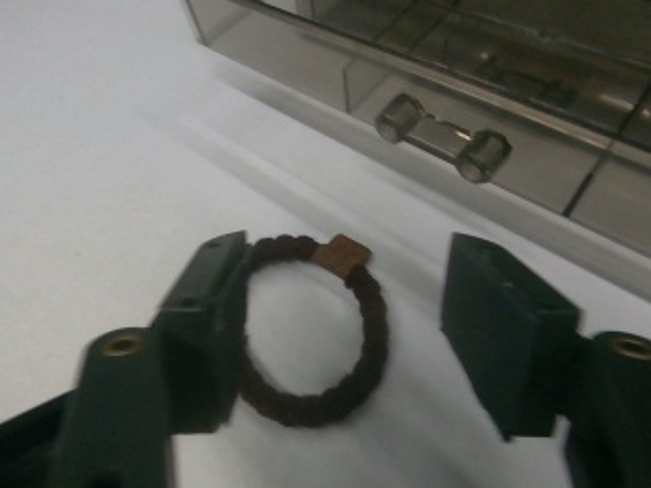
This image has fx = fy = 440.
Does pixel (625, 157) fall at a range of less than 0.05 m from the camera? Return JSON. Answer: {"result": false}
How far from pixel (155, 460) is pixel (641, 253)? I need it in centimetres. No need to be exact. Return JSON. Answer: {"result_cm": 12}
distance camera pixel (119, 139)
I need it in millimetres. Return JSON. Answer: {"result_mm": 200}
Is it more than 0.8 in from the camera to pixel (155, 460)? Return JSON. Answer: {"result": true}
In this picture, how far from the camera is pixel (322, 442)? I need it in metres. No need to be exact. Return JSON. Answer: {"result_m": 0.13}
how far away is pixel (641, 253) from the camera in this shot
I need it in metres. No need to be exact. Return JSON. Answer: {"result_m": 0.11}
